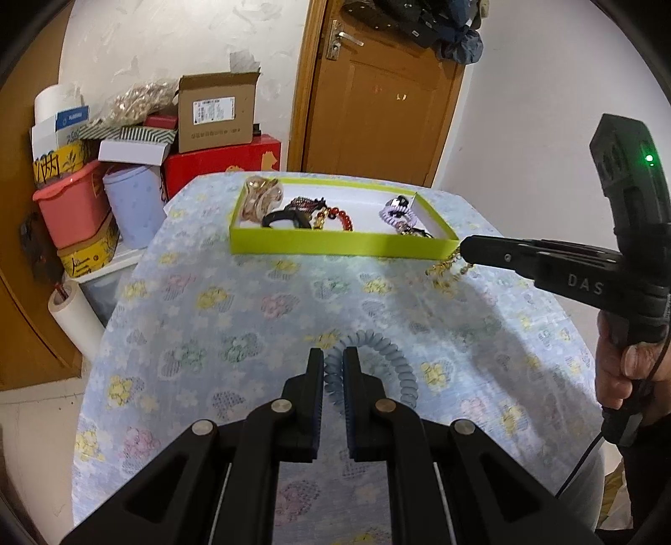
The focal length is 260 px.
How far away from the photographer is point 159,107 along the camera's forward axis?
457 mm

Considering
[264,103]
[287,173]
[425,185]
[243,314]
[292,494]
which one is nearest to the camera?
[292,494]

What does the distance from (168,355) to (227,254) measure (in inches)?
5.23

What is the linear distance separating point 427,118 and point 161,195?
1.28 m

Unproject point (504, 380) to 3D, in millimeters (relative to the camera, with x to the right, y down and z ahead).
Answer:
(164, 89, 193)

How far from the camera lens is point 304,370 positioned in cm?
18.2

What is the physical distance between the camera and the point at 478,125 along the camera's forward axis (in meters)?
1.07

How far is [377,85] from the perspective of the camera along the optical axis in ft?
2.78

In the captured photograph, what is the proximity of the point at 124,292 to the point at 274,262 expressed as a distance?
167mm

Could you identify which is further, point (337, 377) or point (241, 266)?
point (241, 266)

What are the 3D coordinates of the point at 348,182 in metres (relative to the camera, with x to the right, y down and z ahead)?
(0.026, -0.166, 0.384)

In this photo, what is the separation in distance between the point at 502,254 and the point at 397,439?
5.36 inches

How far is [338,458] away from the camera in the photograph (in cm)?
13.7

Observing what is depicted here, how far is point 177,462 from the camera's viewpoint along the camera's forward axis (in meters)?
0.05

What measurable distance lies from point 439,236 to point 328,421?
29.8cm

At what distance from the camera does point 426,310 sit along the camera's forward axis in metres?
0.25

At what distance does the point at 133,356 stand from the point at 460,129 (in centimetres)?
171.4

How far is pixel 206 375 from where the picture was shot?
0.16m

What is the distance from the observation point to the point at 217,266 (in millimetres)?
249

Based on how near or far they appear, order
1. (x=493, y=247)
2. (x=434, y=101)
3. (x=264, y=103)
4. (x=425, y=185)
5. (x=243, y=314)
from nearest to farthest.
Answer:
(x=493, y=247) < (x=243, y=314) < (x=264, y=103) < (x=434, y=101) < (x=425, y=185)

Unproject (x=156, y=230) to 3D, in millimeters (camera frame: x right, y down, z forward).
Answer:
(-540, -177, 648)

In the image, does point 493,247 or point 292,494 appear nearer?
point 292,494

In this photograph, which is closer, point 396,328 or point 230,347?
point 230,347
